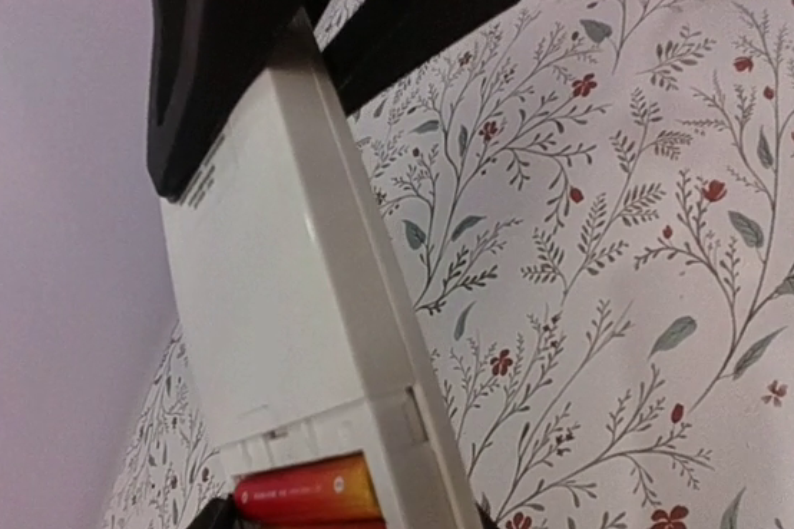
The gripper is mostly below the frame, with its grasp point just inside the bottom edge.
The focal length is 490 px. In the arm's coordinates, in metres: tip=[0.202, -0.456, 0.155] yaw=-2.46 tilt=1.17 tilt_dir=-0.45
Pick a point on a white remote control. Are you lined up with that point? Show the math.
White remote control: at (290, 294)
Where the gripper would land if lowered straight down: (344, 525)
Gap right in the image: about 0.026 m, after correcting for the viewing angle (in raw pixels, the point is left of the landing spot)
Gap up in the image: about 0.030 m
Image right, in the arm's axes = (cos(yaw), sin(yaw)) = (cos(-2.46), sin(-2.46)) = (-0.777, -0.630)
Image up, in the arm's axes = (-sin(yaw), cos(yaw)) = (0.630, -0.777)
Move = gap right * image right + gap up * image up = 0.026 * (-0.777, -0.630) + 0.030 * (0.630, -0.777) = (-0.001, -0.040) m
Target = tip + move = (0.202, -0.456) + (-0.001, -0.040) = (0.201, -0.496) m
Length of the move = sqrt((-0.001)^2 + (-0.040)^2) = 0.040 m
Lined up (within 0.02 m)? 0.040 >= 0.02, so no
